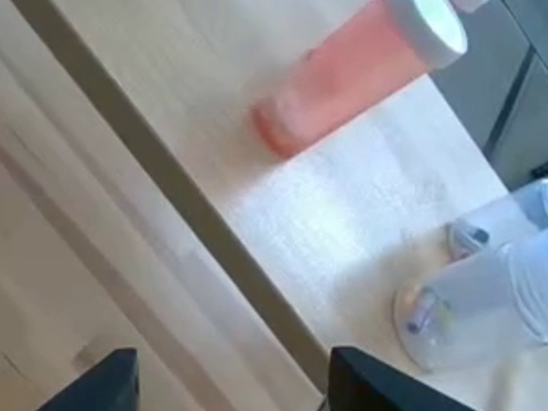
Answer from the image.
[request] What's the camera's distance to the pink translucent bottle at pixel (402, 38)?
[reply] 6.5 in
